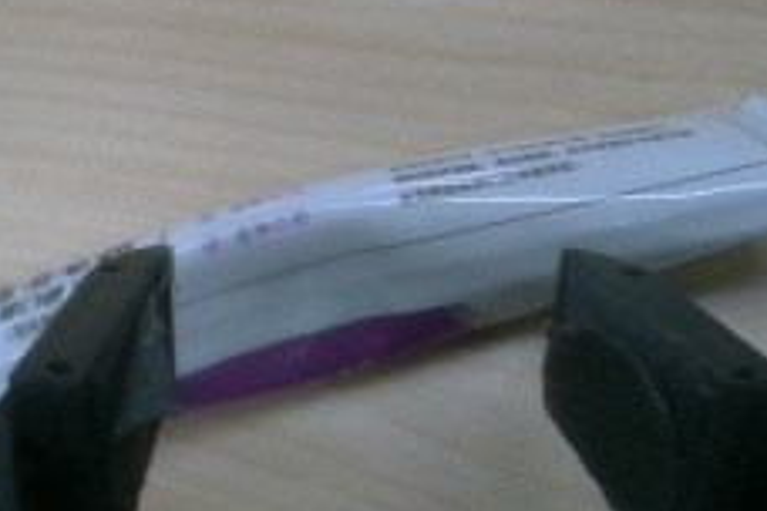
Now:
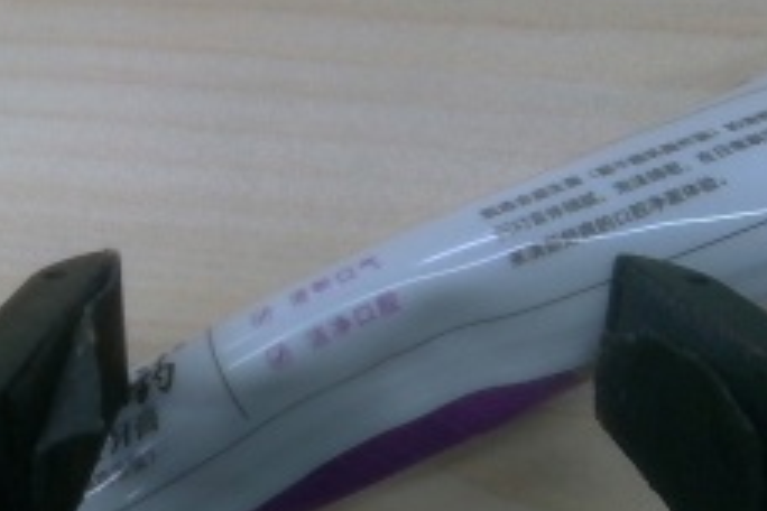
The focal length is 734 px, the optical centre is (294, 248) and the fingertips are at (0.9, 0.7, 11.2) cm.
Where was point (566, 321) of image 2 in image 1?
[444, 259]
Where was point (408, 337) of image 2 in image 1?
[314, 252]
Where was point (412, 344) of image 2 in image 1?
[317, 259]
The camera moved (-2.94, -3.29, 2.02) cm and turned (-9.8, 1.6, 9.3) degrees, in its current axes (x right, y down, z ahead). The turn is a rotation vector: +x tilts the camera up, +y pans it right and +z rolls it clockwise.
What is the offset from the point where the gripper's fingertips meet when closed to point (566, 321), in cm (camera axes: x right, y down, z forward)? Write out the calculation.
Same point in image 1: (444, 259)
Lens distortion: small
With the camera's turn undone = (444, 259) rotated by (9.8, -1.6, -9.3) degrees = (414, 110)
Shift in y = 110 - 321 = -211 px
Pixels from centre = 110 - 248 = -138 px
Depth = (focal length * move down - pixels from centre * move ahead) / shift = (734 * (-3.29) - (-138) * 2.02) / (-211) = (-2414.86 - (-278.76)) / (-211) = -2136.1 / (-211) = 10.1 cm
Right of the camera = (x - centre x) * depth / focal length = (566 - 294) * 10.1 / 734 = 3.7 cm
Down from the camera = (y - centre y) * depth / focal length = (321 - 248) * 10.1 / 734 = 1.0 cm
Offset = (right, down, depth) - fingertips = (3.7, 1.0, 10.1) - (0.9, 0.7, 11.2) = (2.8, 0.3, -1.1) cm
Is that point where the fingertips would close? maybe
